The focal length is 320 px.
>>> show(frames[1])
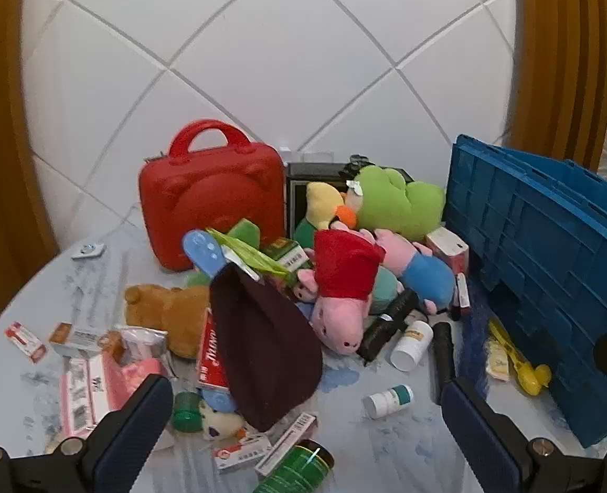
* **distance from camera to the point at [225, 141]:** 81.0 centimeters.
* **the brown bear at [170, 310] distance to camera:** 40.2 centimeters.
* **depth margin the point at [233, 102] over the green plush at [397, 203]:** 15.8 centimeters.
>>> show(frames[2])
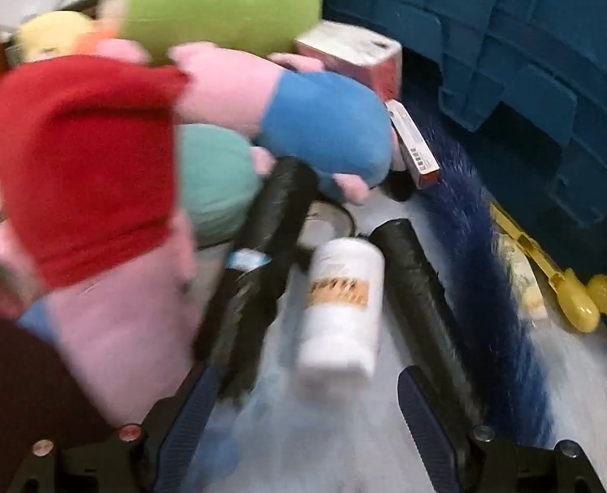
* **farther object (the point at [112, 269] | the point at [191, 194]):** The point at [191, 194].
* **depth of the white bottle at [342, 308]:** 16.0 centimeters.
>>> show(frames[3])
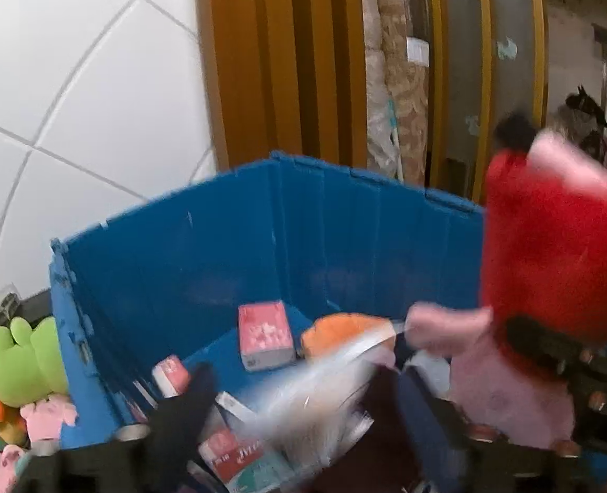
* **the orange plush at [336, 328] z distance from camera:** 41.8 centimeters.
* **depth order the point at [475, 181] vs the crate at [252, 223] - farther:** The point at [475, 181].
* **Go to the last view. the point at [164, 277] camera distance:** 47.6 centimeters.
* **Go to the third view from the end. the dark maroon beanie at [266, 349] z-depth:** 36.9 centimeters.
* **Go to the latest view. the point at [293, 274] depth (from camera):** 61.3 centimeters.
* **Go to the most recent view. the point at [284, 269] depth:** 63.2 centimeters.
